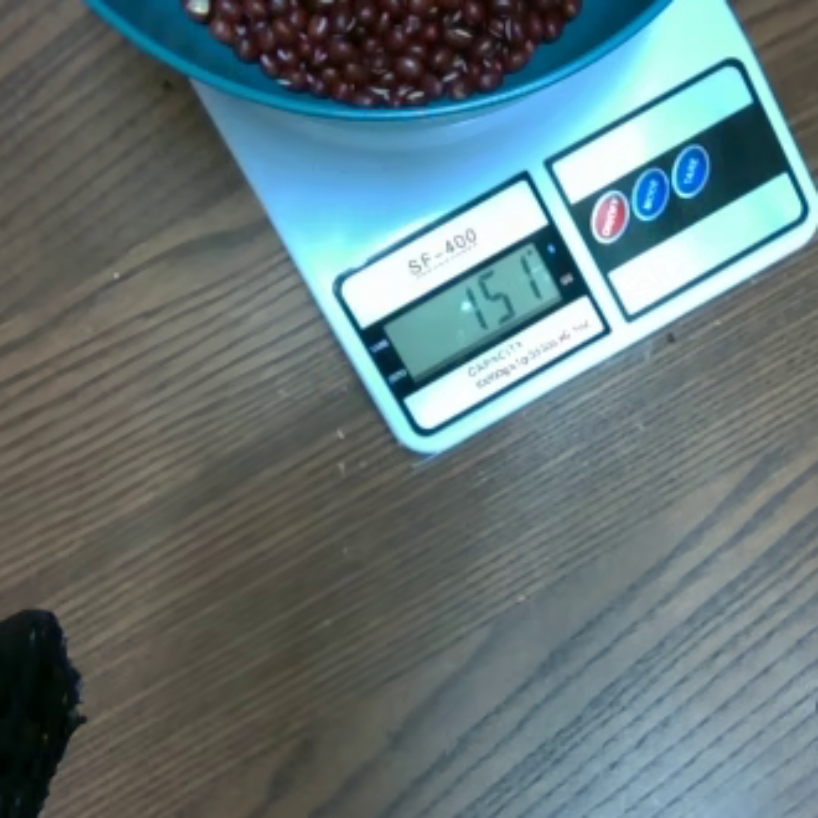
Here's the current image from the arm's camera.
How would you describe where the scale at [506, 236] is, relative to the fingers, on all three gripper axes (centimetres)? 1.2 centimetres to the right, 0.3 centimetres up and 16.4 centimetres forward
